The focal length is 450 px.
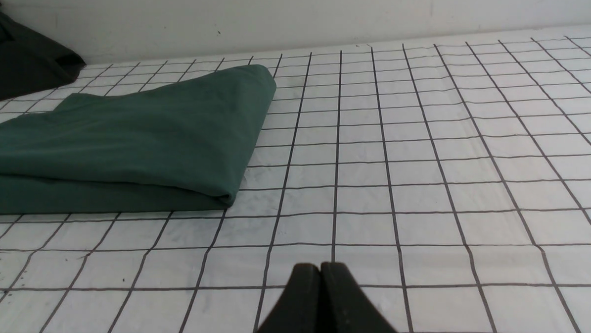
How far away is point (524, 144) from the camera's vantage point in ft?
1.389

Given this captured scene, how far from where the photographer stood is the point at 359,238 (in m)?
0.338

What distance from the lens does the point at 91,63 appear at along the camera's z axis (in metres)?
0.769

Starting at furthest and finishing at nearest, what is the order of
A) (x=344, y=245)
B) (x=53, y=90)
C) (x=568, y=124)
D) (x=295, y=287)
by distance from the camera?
(x=53, y=90) > (x=568, y=124) > (x=344, y=245) > (x=295, y=287)

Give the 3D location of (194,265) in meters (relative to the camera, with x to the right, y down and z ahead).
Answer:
(-0.075, 0.073, 0.330)

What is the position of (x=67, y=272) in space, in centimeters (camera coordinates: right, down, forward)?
(-17.0, 7.9, 33.7)

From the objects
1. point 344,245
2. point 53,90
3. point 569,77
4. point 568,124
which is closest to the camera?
point 344,245

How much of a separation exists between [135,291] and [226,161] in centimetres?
12.8

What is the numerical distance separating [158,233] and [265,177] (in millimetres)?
110

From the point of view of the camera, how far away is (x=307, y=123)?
0.507 m

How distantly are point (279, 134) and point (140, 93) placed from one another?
0.179m

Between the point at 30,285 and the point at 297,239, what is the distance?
19.7cm

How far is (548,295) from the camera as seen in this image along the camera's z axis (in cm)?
27.5

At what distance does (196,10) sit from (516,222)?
564 millimetres

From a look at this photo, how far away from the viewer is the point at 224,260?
1.088 feet

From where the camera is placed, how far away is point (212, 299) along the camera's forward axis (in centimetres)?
30.2

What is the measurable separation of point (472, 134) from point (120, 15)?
22.09 inches

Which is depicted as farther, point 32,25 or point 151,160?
point 32,25

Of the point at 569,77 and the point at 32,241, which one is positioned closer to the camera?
the point at 32,241

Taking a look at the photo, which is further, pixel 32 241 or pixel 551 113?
pixel 551 113

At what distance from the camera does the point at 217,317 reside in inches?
11.33

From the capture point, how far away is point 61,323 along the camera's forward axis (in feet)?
0.974

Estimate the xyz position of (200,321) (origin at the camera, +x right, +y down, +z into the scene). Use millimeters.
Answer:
(-61, 99, 288)
